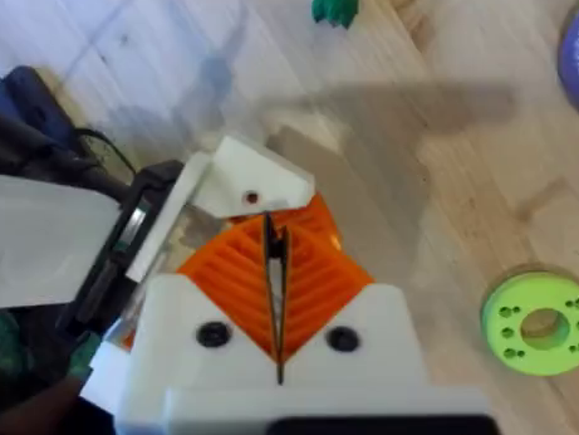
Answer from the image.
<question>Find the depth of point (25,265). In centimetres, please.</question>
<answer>Around 19.3 cm</answer>
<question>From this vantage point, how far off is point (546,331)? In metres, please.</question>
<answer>Around 0.405 m</answer>
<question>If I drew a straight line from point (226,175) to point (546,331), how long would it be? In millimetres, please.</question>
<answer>Around 331 mm</answer>
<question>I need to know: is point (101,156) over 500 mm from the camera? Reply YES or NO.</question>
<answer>NO</answer>
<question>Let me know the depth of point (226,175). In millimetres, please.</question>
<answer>Around 225 mm</answer>
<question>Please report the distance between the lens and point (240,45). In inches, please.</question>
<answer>Around 15.0 in</answer>
